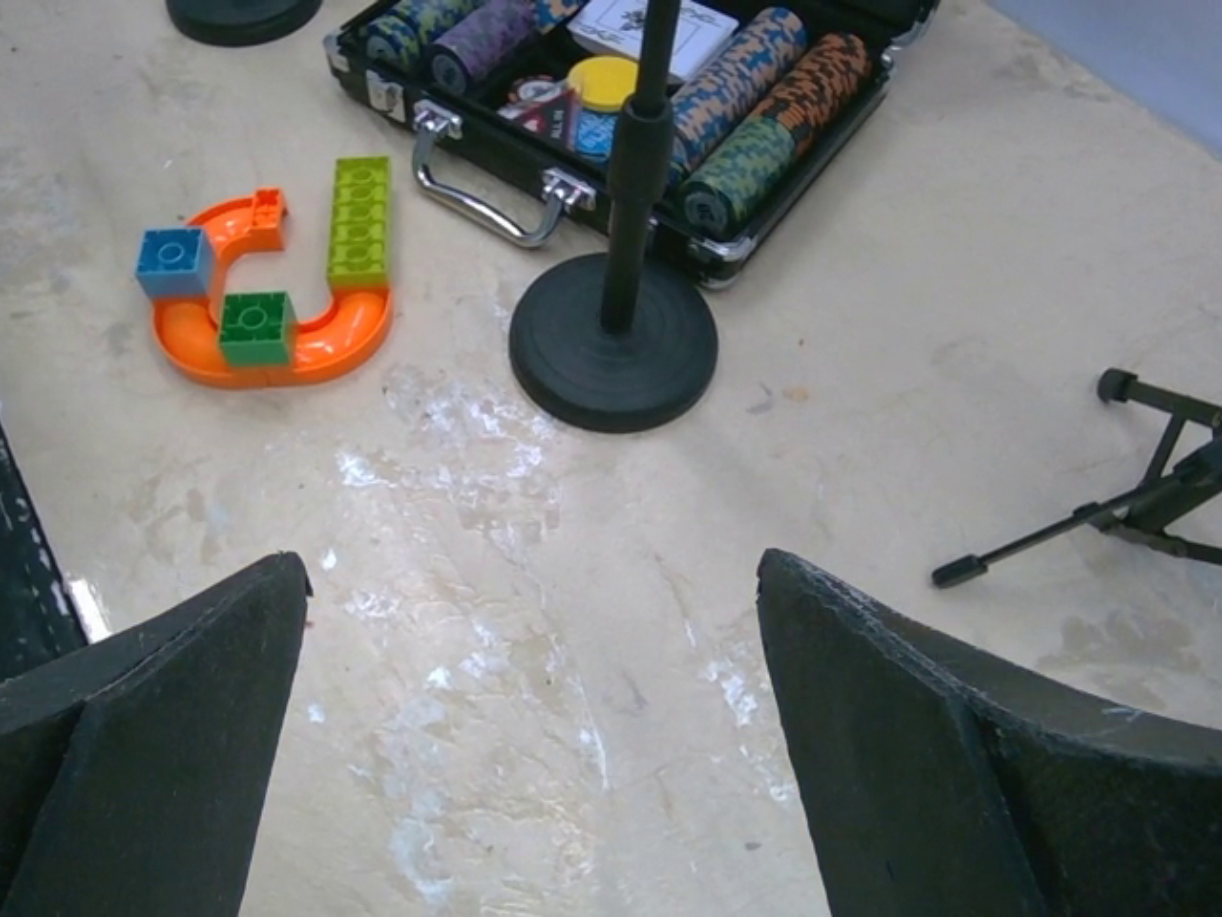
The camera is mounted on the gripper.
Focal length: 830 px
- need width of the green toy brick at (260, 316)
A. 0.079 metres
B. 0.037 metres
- B
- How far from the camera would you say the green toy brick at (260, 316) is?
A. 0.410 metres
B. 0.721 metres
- A
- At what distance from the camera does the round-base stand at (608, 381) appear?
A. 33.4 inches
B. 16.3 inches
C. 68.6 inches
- B
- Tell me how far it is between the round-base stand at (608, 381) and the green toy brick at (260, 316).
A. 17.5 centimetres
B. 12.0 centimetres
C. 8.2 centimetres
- A
